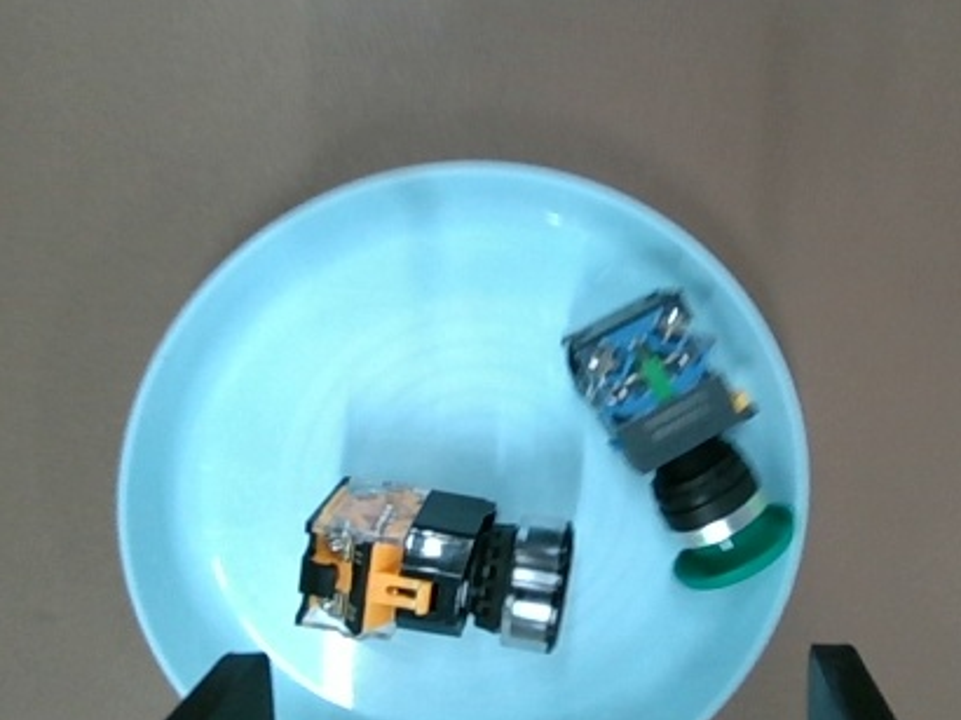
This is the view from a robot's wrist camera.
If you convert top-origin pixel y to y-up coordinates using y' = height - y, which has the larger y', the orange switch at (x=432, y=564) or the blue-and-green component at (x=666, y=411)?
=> The blue-and-green component
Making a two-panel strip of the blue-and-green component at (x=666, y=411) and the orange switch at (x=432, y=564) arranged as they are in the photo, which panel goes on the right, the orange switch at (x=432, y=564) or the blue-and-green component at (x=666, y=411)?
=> The blue-and-green component
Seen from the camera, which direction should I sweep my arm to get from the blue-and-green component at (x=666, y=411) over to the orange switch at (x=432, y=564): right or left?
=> Left
